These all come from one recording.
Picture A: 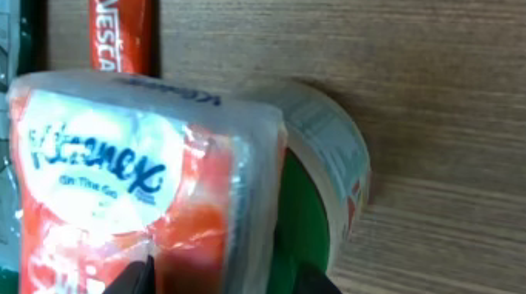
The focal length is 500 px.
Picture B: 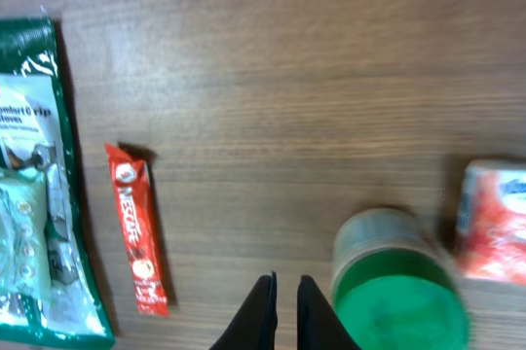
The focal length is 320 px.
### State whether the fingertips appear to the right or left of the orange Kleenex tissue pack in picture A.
right

